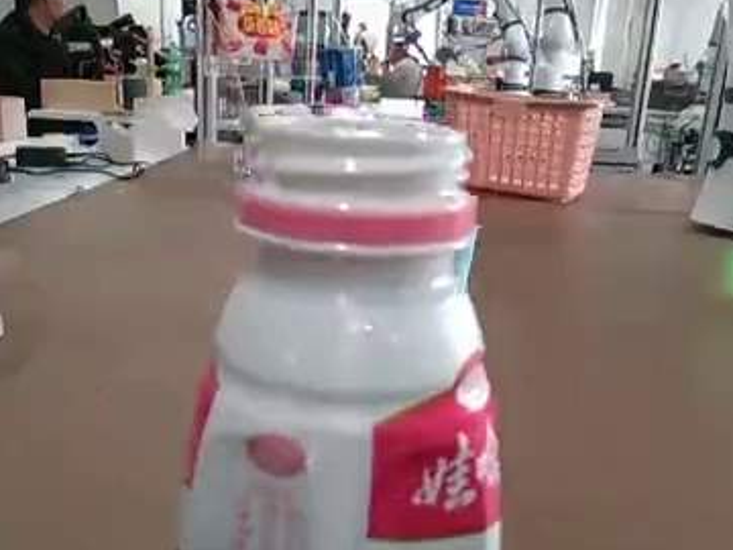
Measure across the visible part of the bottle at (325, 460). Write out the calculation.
True size ≈ 5.2 cm
Edges: (188, 460), (499, 460)
Size in the image = 499 - 188 = 311 px
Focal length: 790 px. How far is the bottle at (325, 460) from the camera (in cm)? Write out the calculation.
Depth = focal length · true size / size in the image = 790 · 5.2 / 311 = 13.2 cm
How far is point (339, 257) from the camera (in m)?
0.119
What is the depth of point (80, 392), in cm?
49.1
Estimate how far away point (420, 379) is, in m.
0.123
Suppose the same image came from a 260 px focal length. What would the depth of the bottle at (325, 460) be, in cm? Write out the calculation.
Depth = focal length · true size / size in the image = 260 · 5.2 / 311 = 4.3 cm
